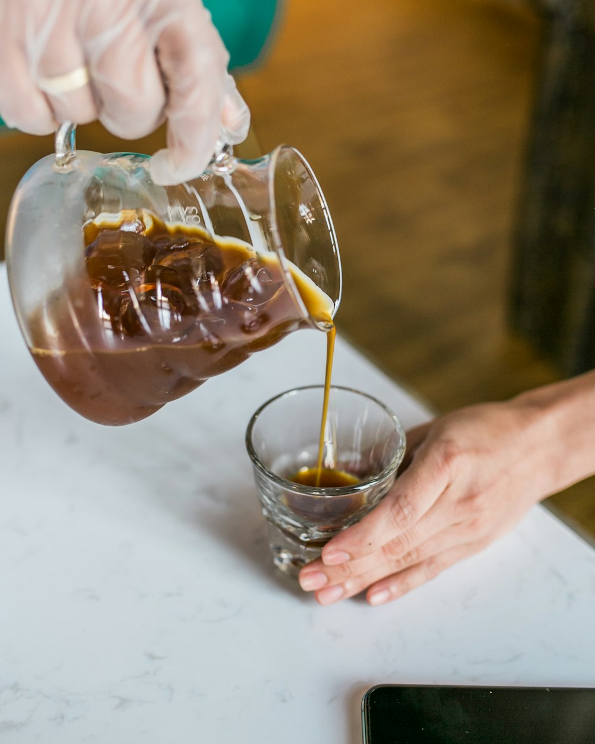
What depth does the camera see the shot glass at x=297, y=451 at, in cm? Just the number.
67.6
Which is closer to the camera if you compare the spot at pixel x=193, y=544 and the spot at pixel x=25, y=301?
spot at pixel x=25, y=301
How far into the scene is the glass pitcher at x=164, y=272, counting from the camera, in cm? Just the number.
55.7
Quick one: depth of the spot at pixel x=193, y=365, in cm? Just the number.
56.8
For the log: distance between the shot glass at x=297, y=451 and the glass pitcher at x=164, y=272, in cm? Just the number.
15.6
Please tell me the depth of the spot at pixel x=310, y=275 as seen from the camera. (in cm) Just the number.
57.9
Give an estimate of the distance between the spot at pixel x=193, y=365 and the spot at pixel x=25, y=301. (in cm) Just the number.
7.7
